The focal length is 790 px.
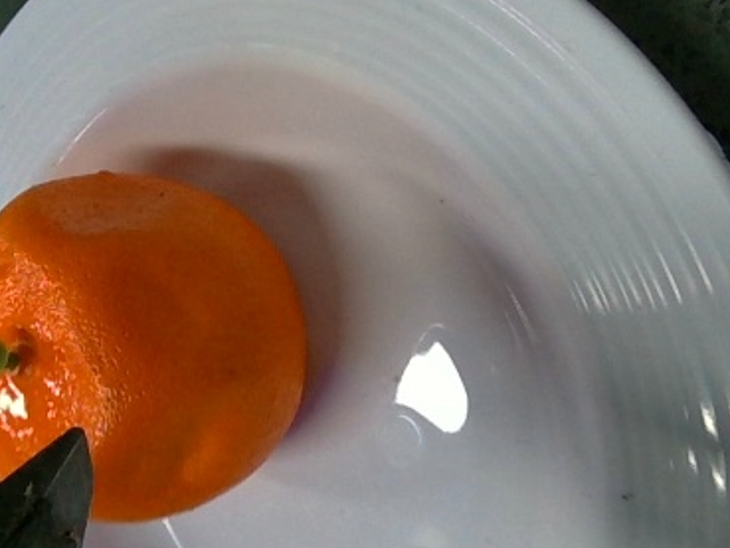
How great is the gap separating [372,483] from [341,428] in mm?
14

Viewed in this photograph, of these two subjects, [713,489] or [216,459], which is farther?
[216,459]

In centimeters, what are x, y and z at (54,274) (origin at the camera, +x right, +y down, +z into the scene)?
(-5.7, 0.0, 14.1)

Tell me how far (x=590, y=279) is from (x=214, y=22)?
3.65 inches

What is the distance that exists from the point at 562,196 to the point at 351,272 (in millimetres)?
58

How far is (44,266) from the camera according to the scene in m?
0.143

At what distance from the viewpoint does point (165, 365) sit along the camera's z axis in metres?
0.139

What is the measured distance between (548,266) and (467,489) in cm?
5.1

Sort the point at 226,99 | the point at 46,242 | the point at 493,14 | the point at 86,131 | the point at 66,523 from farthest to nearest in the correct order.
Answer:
1. the point at 86,131
2. the point at 226,99
3. the point at 46,242
4. the point at 493,14
5. the point at 66,523

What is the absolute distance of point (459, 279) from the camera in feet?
0.482

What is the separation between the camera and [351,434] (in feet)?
0.566

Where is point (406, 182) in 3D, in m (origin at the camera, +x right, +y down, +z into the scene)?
(0.008, -0.017, 0.149)

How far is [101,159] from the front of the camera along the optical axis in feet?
0.636

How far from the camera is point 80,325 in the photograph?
0.451ft

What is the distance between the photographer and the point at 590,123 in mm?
114

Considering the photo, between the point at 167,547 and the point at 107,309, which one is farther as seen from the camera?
the point at 167,547

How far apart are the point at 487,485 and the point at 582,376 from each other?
3.5cm

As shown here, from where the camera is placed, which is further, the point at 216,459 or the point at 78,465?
the point at 216,459

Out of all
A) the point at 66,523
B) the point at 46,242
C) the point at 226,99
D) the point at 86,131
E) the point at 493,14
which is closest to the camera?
the point at 66,523

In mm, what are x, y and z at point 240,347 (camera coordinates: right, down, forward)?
(-24, 14, 150)

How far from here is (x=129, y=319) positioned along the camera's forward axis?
0.139 metres

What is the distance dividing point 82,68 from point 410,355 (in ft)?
0.343

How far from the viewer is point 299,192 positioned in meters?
0.172
